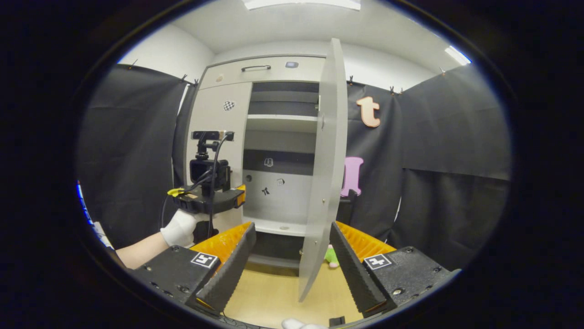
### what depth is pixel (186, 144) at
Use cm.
44 centimetres

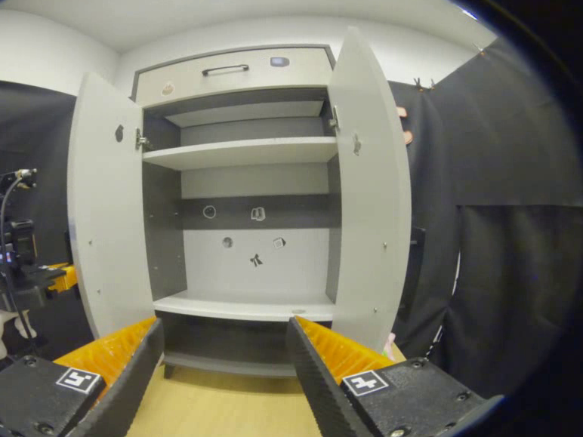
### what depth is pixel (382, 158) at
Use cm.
28 centimetres

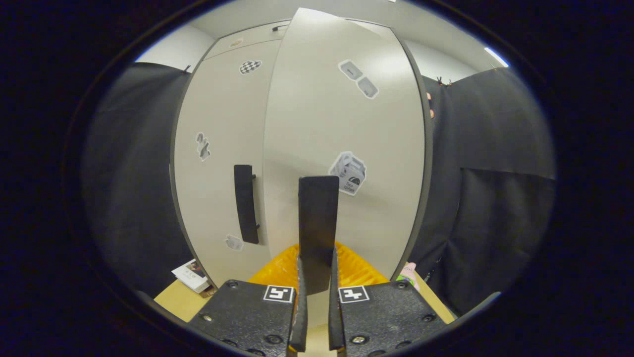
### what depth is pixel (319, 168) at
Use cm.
17 centimetres

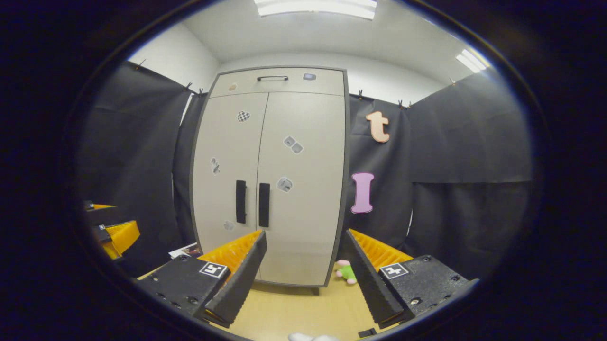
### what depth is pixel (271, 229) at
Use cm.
49 centimetres

